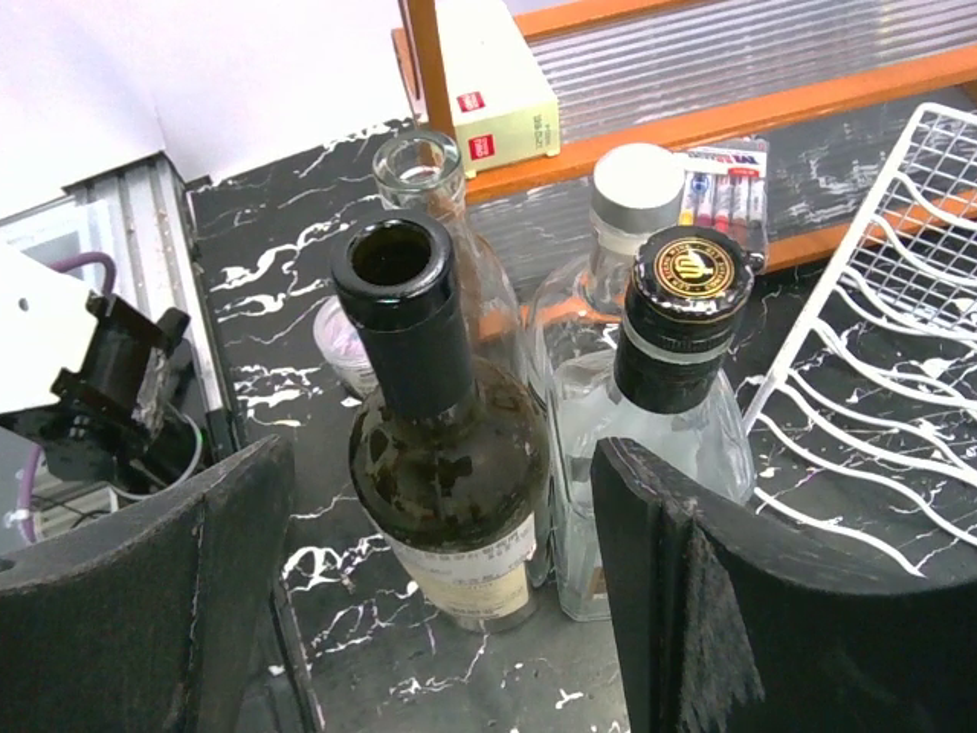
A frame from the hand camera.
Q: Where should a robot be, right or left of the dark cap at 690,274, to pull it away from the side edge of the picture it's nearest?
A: left
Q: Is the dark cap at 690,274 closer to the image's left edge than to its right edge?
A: no
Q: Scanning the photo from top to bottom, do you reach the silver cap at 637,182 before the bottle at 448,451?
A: yes
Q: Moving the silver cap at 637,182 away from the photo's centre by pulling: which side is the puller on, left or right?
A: right
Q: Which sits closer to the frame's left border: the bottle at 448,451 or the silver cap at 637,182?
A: the bottle
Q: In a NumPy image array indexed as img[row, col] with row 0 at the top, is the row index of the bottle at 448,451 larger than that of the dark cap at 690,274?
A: yes
